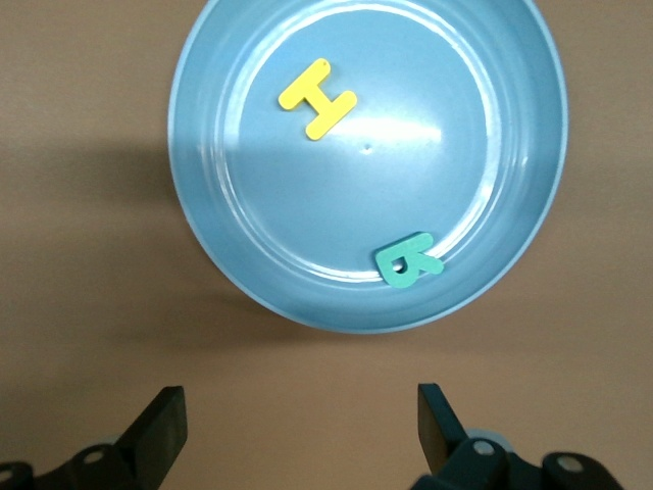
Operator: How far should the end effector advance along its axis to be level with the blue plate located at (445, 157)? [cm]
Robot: 6.3
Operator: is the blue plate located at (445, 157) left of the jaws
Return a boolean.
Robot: False
